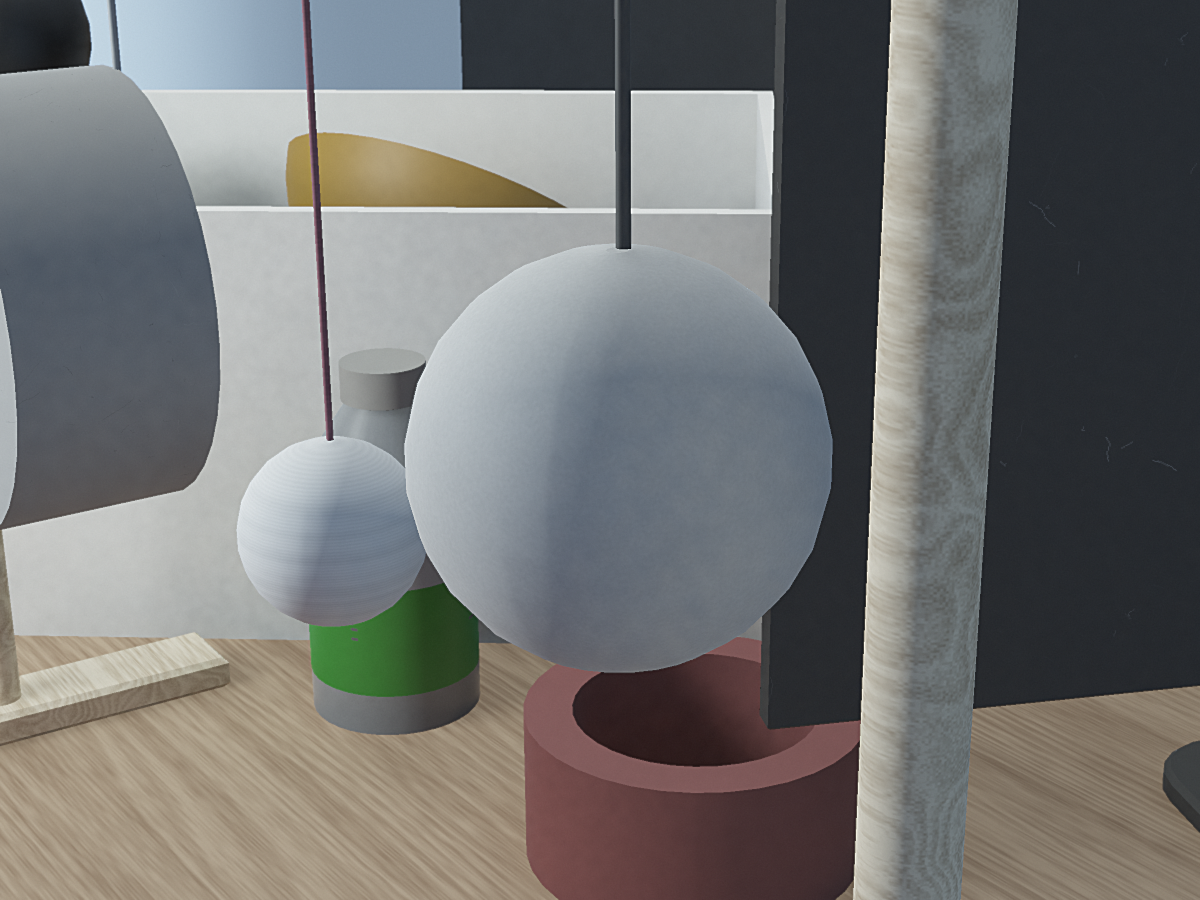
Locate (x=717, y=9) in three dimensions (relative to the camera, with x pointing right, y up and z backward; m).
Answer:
(0.085, 0.320, -1.437)

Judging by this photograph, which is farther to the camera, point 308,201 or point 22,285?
point 308,201

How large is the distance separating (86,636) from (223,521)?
76mm

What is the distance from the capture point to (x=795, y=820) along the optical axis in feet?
1.881

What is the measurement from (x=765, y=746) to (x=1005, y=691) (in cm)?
12.3

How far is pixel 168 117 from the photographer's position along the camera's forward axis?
3.151ft

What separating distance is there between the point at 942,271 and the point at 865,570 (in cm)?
29.5

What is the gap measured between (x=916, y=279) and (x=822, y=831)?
0.372 metres

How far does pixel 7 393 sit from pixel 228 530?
1.063 ft

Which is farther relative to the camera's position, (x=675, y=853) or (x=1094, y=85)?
(x=675, y=853)

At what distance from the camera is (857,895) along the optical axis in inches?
10.59

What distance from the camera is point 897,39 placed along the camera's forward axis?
0.229m

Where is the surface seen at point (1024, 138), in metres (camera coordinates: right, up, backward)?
(0.105, 0.077, -0.491)

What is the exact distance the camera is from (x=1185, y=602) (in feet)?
1.792

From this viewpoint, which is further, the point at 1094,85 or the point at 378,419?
the point at 378,419

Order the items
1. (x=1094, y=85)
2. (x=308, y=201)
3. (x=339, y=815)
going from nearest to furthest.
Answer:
(x=1094, y=85), (x=339, y=815), (x=308, y=201)

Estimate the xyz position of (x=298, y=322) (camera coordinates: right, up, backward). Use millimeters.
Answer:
(-111, 47, -727)

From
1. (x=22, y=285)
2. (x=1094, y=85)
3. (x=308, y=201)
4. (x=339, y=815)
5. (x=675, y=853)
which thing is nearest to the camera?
(x=22, y=285)

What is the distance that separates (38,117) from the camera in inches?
17.58

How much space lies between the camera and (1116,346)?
51.6 cm

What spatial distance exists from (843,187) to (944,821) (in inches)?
9.99

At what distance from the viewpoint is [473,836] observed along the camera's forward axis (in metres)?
0.632

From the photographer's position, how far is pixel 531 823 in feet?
1.991
